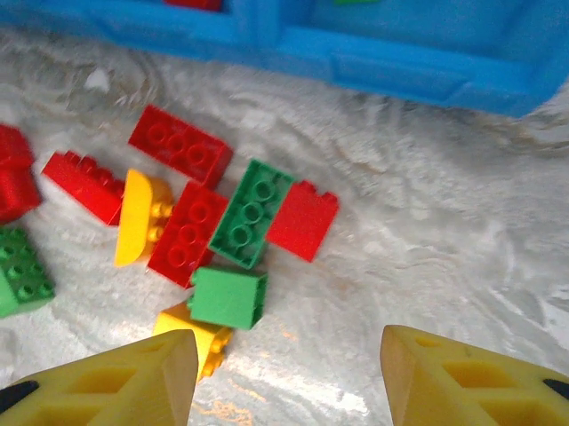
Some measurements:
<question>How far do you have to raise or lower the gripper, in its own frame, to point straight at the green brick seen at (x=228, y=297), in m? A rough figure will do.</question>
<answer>down 0.06 m</answer>
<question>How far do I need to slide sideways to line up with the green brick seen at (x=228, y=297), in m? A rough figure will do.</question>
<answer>left 0.03 m</answer>
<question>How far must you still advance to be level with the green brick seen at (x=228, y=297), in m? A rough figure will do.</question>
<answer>0.10 m</answer>
